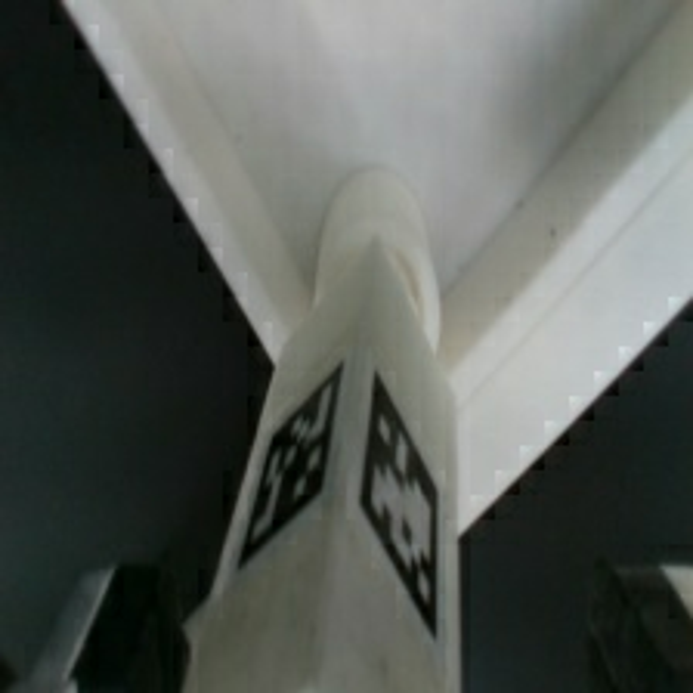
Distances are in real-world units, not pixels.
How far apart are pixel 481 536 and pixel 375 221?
3.52 inches

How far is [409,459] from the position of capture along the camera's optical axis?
0.080m

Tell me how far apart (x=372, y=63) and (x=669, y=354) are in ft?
0.361

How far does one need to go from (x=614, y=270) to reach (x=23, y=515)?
0.197 meters

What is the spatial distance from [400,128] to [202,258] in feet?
0.210

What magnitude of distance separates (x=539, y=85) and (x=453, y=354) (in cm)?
4.8

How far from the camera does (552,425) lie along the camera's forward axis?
0.439 feet

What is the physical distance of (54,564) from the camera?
18.3 cm

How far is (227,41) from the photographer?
13.2 centimetres

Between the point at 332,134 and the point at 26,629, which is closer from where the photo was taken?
the point at 332,134

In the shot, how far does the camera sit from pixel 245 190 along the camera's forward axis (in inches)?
5.45

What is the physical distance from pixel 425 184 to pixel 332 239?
30 mm

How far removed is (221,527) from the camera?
0.583 ft

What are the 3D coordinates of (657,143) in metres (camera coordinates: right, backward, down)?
(0.071, -0.114, -0.026)

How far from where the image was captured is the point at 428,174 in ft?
0.466

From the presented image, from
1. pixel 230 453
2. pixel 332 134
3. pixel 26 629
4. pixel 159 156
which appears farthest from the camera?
pixel 26 629

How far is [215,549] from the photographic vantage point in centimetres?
18.0

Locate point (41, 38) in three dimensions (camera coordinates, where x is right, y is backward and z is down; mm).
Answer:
(-85, -134, -47)

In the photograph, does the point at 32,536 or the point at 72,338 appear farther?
the point at 32,536

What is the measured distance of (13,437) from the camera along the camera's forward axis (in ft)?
0.552

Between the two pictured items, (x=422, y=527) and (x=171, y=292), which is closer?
(x=422, y=527)

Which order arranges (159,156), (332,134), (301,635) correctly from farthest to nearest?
1. (332,134)
2. (159,156)
3. (301,635)

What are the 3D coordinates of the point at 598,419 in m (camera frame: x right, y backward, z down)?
(0.083, -0.166, 0.015)
